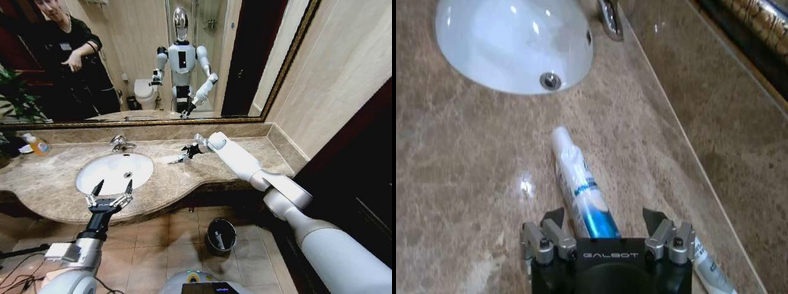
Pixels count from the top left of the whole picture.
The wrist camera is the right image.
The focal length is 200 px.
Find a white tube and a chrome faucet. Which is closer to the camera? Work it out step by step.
White tube: at (579, 183), depth: about 22.6 cm
Chrome faucet: at (607, 18), depth: about 49.5 cm
Comparison: 22.6 < 49.5
Closer to the camera: white tube
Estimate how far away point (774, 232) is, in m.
0.246
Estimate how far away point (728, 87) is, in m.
0.298
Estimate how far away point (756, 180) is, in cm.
26.5
